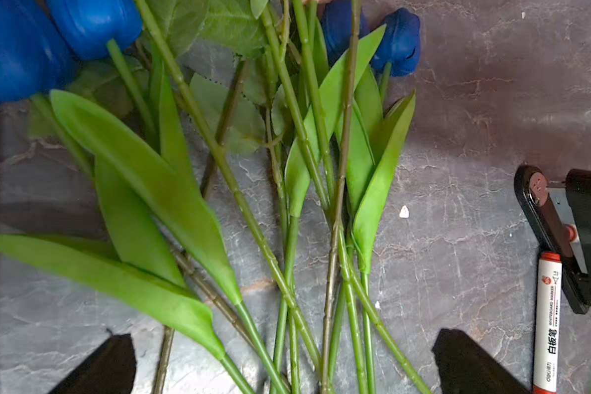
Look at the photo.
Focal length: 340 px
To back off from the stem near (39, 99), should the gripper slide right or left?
right
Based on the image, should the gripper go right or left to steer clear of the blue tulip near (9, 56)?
right
